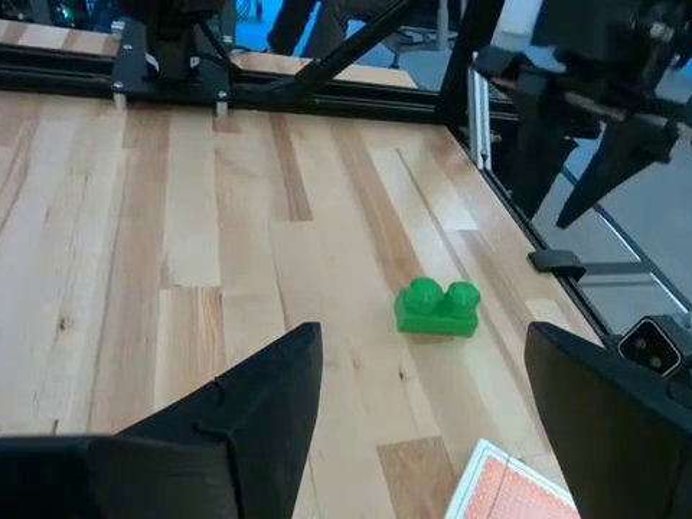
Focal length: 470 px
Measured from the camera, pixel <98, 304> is 346 mm away.
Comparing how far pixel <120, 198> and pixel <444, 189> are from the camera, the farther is pixel <444, 189>.
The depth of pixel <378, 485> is 281 mm.
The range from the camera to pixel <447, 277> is 428 mm.
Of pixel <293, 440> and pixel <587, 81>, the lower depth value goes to pixel <293, 440>.
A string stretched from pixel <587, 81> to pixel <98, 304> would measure 364 mm.
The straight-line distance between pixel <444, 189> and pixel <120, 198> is 334 mm.
